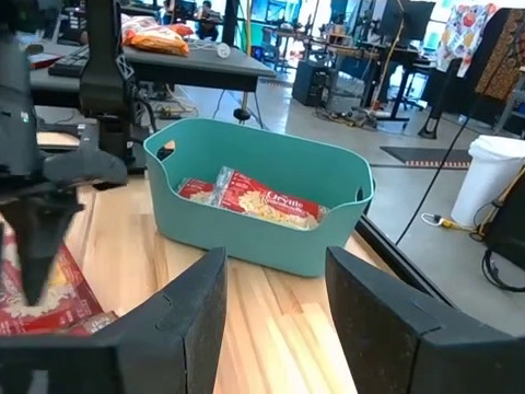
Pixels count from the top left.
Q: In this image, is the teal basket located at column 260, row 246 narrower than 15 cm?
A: nope
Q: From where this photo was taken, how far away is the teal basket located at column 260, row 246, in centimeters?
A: 41.2
